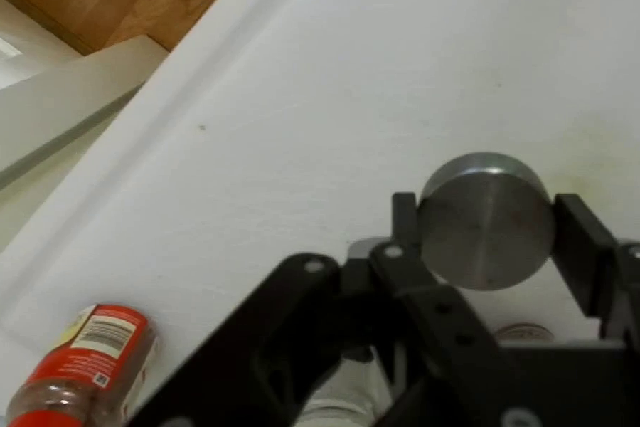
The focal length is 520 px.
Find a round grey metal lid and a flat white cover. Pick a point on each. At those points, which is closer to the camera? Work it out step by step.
Round grey metal lid: pixel (488, 234), depth ~ 15.9 cm
Flat white cover: pixel (320, 129), depth ~ 22.9 cm
Compare the depths: 15.9 < 22.9
Closer to the camera: round grey metal lid
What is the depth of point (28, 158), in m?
0.592
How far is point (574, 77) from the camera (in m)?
0.227
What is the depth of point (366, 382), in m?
0.197
